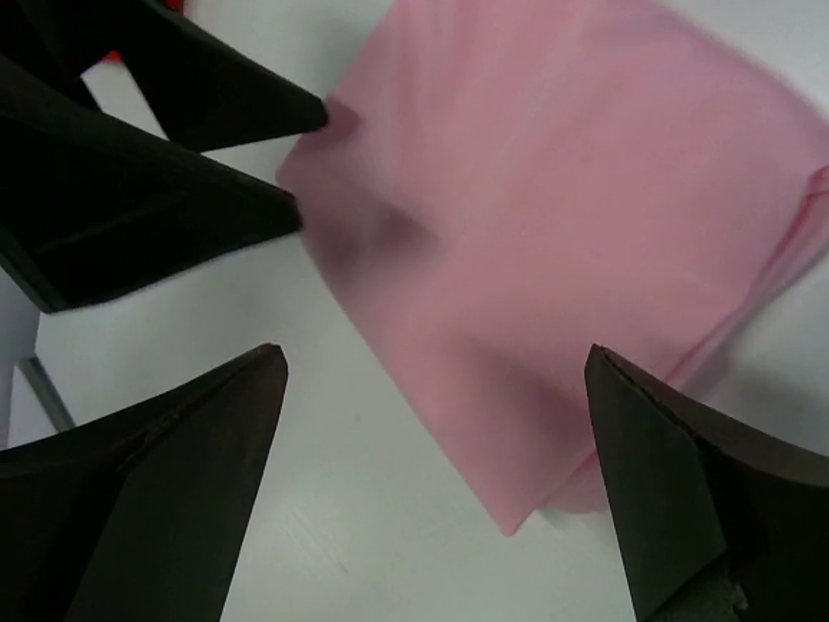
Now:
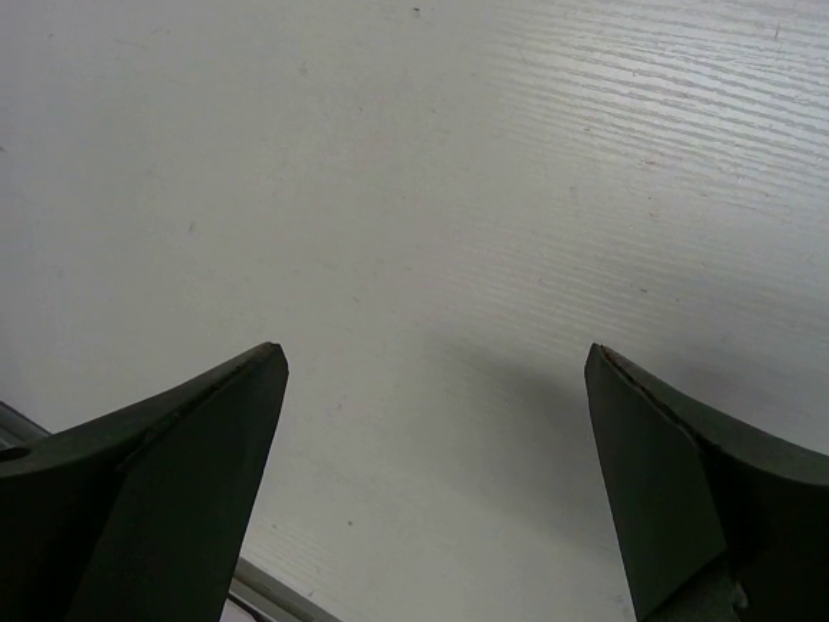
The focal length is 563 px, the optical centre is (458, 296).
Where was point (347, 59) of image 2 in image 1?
[392, 435]
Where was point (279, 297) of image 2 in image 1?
[309, 564]
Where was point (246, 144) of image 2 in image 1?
[310, 440]
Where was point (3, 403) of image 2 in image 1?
hidden
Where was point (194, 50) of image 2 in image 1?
[287, 346]
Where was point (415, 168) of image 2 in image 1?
[423, 551]
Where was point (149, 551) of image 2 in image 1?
on the gripper
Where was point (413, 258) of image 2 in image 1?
[407, 611]
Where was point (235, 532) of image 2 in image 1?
on the gripper
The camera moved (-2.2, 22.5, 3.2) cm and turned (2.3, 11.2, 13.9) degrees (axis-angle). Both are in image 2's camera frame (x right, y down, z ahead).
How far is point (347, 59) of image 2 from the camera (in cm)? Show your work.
Same point in image 1: (392, 435)
Lens distortion: small
Corrected for the turn = (392, 435) rotated by (-2.3, -11.2, -13.9) degrees = (317, 491)
Parallax in y = 491 - 59 = 432 px
Pixels from centre = 491 - 296 = 195 px
Depth = (focal length * move down - pixels from centre * move ahead) / parallax = (563 * 22.5 - 195 * 3.2) / 432 = (12667.5 - 624) / 432 = 12043.5 / 432 = 27.9 cm
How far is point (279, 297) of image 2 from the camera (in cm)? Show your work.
Same point in image 1: (309, 564)
Lens distortion: small
Corrected for the turn = (309, 564) rotated by (-2.3, -11.2, -13.9) degrees = (260, 655)
Parallax in y = 655 - 297 = 358 px
Pixels from centre = 655 - 296 = 359 px
Depth = (focal length * move down - pixels from centre * move ahead) / parallax = (563 * 22.5 - 359 * 3.2) / 358 = (12667.5 - 1148.8) / 358 = 11518.7 / 358 = 32.2 cm
